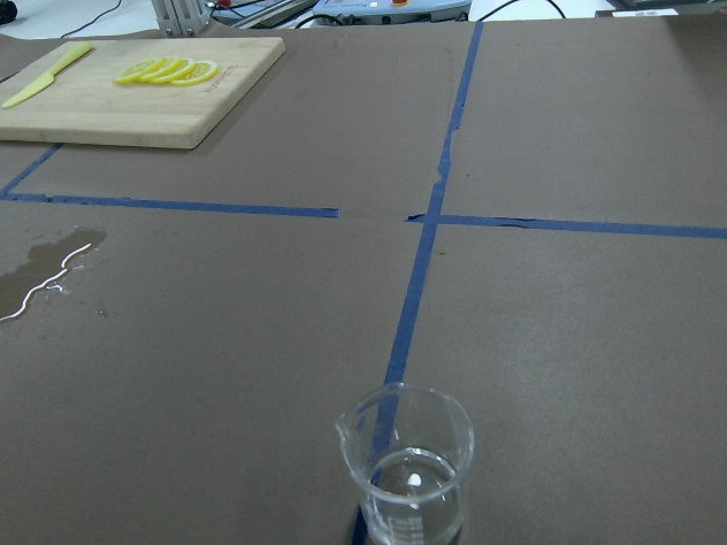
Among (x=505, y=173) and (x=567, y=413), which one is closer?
(x=567, y=413)

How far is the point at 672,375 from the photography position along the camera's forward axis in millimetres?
273

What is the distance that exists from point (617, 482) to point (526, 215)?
19.5cm

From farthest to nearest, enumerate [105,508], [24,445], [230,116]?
[230,116] > [24,445] > [105,508]

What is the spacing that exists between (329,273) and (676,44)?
469 millimetres

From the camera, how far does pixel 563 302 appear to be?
0.316 metres

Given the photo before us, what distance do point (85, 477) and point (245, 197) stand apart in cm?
24.0

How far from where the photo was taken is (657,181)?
390 millimetres

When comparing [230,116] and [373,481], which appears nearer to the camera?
[373,481]

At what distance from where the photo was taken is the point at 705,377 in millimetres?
270

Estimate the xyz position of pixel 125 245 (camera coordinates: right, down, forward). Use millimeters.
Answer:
(-182, -21, 407)

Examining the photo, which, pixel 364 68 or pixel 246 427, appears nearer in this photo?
pixel 246 427

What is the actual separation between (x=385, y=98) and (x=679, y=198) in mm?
287

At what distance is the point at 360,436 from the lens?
0.265 m

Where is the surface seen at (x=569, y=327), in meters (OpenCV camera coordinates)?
(0.118, 0.031, 0.303)

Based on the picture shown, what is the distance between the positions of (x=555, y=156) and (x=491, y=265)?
0.460 feet

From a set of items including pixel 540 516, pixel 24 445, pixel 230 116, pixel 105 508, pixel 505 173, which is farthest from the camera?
pixel 230 116

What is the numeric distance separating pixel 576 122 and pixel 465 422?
0.318 meters

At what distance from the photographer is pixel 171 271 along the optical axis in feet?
1.240

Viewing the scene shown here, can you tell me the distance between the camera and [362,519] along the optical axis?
0.238m

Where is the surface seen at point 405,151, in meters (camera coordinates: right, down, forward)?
(0.036, -0.105, 0.461)

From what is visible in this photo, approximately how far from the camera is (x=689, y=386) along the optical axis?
0.267 m

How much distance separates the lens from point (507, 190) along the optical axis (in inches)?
15.86
